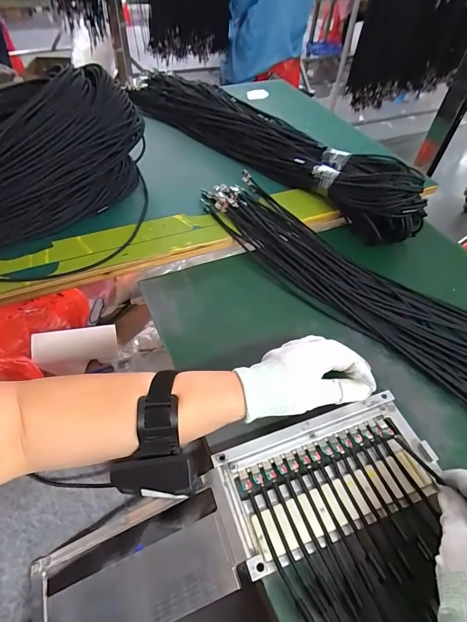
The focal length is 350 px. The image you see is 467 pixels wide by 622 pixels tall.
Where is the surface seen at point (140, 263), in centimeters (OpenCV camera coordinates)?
(-13.1, -6.7, 49.4)

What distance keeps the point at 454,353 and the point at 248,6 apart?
90.50 inches

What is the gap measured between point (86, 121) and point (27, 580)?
1.689 ft

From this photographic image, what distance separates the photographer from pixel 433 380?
1.349 ft

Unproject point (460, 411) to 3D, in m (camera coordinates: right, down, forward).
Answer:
(0.250, 0.111, 0.386)

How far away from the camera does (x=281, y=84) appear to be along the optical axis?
861 mm

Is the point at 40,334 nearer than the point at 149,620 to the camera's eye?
No

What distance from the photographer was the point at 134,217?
21.90 inches

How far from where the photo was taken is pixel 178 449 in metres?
0.311

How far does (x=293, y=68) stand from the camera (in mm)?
2228

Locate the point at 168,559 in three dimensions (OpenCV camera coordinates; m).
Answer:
(-0.055, 0.213, 0.300)

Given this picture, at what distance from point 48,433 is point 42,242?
307mm

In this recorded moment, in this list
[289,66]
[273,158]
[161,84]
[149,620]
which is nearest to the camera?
[149,620]

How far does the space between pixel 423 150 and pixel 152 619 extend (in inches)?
35.56

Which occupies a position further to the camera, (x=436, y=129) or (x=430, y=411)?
(x=436, y=129)

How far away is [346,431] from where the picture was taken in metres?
0.357

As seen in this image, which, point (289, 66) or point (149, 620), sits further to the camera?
point (289, 66)

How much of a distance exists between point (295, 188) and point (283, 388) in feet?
1.345

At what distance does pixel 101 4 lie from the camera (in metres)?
1.398

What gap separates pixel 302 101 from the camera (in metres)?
0.800

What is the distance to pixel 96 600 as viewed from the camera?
0.305 meters

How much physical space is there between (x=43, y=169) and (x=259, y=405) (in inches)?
15.78

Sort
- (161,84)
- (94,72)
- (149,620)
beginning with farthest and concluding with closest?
(161,84), (94,72), (149,620)
